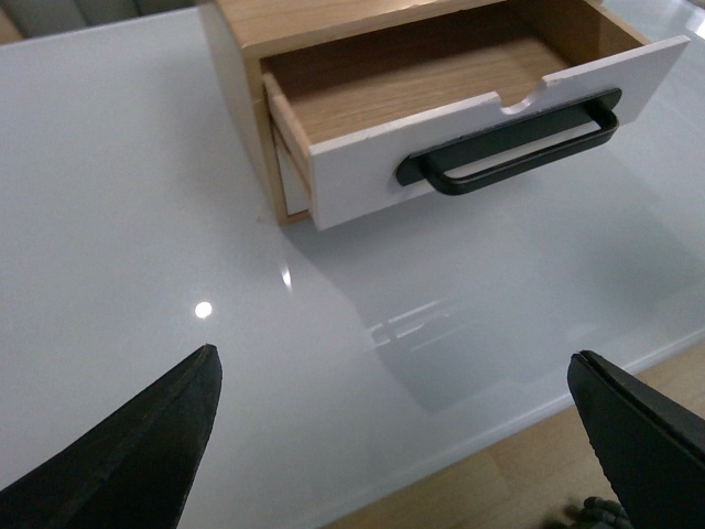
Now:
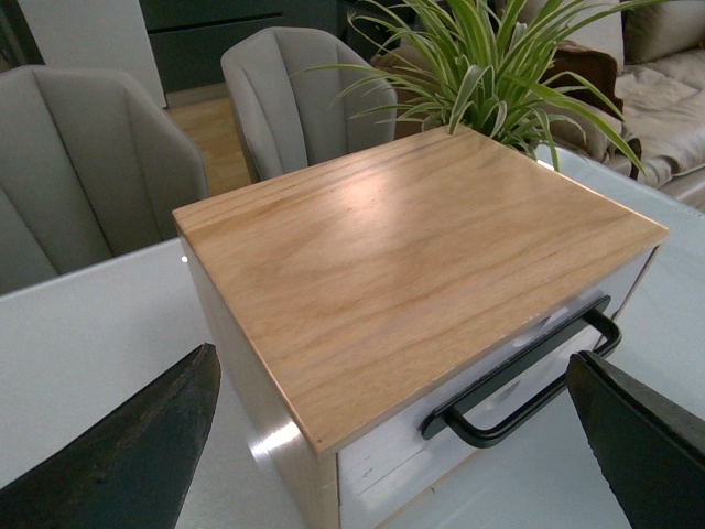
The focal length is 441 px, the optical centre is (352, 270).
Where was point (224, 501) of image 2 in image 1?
[213, 188]
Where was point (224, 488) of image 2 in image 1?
[214, 180]
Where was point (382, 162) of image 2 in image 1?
out of view
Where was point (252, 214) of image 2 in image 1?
out of view
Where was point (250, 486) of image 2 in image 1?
[235, 181]
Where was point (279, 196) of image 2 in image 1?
out of view
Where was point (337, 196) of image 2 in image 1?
out of view
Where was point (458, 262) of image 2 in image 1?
out of view
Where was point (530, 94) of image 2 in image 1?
out of view
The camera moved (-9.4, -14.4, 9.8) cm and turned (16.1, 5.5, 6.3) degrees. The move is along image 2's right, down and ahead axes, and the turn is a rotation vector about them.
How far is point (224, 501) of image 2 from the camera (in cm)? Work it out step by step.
Match in image 1: (213, 188)
Lens distortion: small
With the camera's turn undone = (213, 188) rotated by (-16.1, -5.5, -6.3) degrees = (164, 331)
Disparity in y = 331 - 501 = -170 px
Pixels from centre = 331 - 270 = 61 px
Depth = (focal length × move down - pixels from centre × move ahead) / disparity = (441 × (-14.4) - 61 × 9.8) / (-170) = (-6350.4 - 597.8) / (-170) = -6948.2 / (-170) = 40.9 cm
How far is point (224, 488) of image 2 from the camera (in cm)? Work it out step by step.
Match in image 1: (214, 180)
Lens distortion: small
With the camera's turn undone = (214, 180) rotated by (-16.1, -5.5, -6.3) degrees = (165, 322)
Disparity in y = 322 - 488 = -166 px
Pixels from centre = 322 - 270 = 52 px
Depth = (focal length × move down - pixels from centre × move ahead) / disparity = (441 × (-14.4) - 52 × 9.8) / (-166) = (-6350.4 - 509.6) / (-166) = -6860 / (-166) = 41.3 cm
